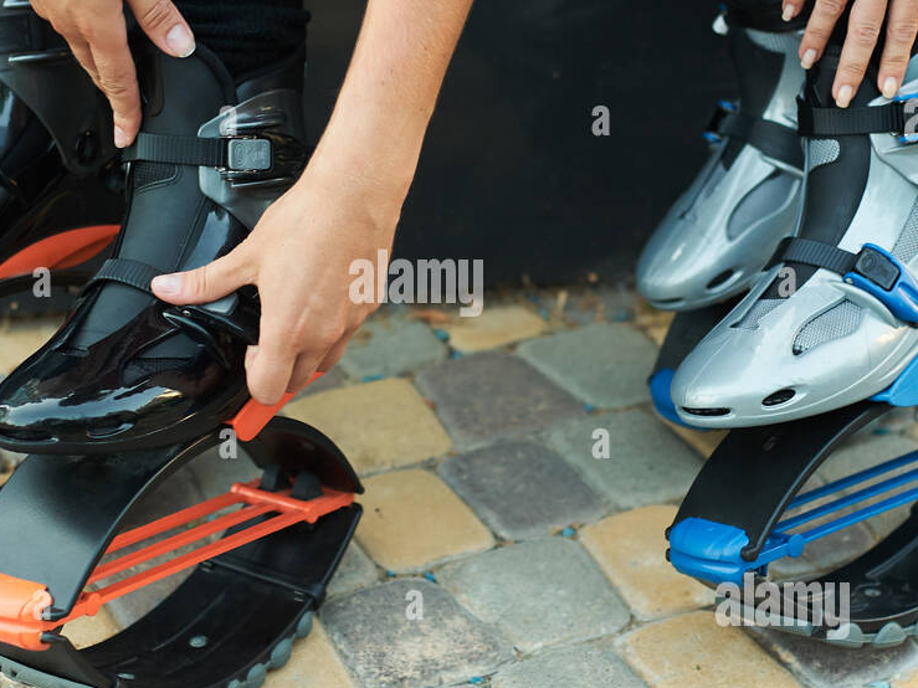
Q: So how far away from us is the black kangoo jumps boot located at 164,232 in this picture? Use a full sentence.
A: From the viewpoint of this photo, the black kangoo jumps boot located at 164,232 is 1.22 m away.
